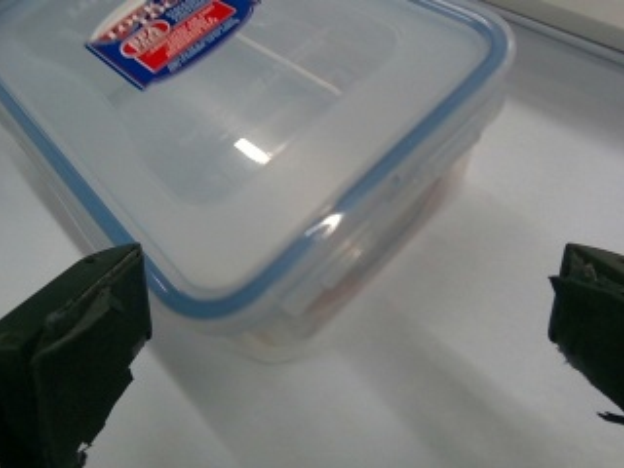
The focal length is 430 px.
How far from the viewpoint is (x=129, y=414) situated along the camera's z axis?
0.16 meters

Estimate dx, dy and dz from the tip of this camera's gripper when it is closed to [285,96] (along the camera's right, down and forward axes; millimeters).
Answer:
(-16, -47, 12)

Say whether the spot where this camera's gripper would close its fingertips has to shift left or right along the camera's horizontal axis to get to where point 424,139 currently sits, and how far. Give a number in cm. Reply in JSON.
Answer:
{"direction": "right", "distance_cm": 2.1}

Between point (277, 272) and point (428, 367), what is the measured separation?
2.99 inches

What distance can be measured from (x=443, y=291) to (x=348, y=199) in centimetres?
7.2

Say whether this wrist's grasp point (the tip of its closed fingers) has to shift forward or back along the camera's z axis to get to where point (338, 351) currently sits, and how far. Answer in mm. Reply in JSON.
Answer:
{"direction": "forward", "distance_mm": 41}

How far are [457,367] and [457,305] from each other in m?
0.02

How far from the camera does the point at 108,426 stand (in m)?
0.15

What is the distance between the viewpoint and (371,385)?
146 mm

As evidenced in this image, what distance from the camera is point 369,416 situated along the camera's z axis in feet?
0.47

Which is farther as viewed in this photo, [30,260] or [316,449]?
[30,260]

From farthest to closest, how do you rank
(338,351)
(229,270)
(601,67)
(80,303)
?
(601,67), (338,351), (229,270), (80,303)

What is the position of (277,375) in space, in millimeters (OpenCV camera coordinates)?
(-12, 51, 154)

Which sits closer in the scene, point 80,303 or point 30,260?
point 80,303

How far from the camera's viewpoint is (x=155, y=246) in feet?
0.35

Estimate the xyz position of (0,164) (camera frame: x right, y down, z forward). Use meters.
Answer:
(-0.171, -0.038, 0.231)

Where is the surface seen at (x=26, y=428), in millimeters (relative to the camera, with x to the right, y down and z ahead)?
(-40, 27, 58)

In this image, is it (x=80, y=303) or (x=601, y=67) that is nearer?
(x=80, y=303)

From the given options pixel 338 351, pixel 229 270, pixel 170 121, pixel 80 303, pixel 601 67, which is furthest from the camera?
pixel 601 67

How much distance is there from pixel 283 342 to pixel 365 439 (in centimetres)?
4.4

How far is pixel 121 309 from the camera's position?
0.08 m

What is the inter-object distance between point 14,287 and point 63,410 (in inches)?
6.43

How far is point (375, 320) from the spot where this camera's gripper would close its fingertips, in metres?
0.05

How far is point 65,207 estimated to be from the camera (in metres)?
0.21

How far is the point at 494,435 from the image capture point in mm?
133

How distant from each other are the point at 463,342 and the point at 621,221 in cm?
7.7

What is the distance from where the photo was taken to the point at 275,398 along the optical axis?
15.0 cm
